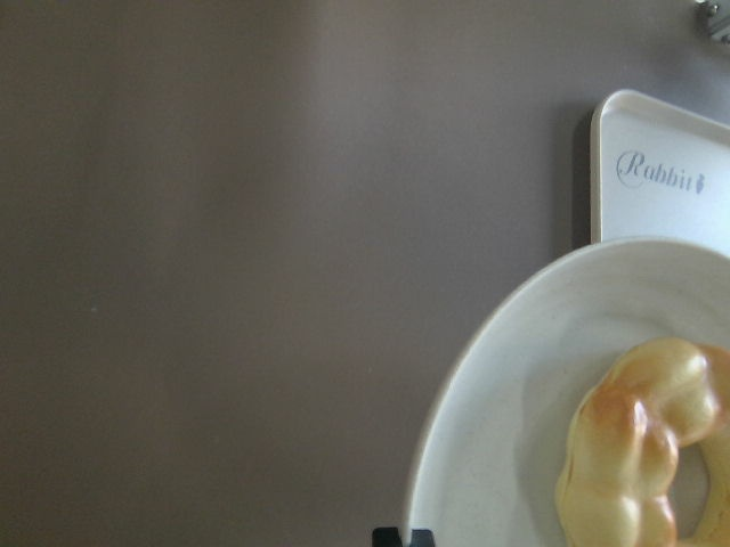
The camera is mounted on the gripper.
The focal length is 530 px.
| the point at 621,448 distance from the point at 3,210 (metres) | 0.252 |
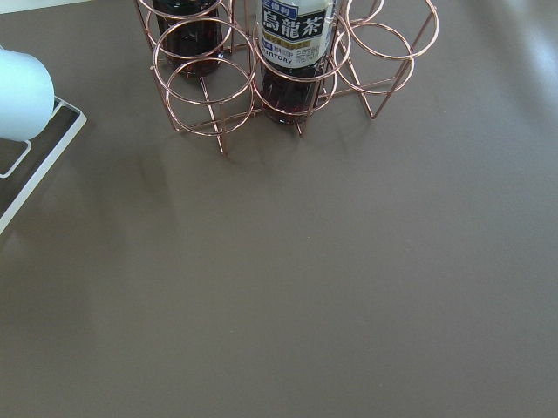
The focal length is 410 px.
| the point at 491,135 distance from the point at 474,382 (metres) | 0.278 |
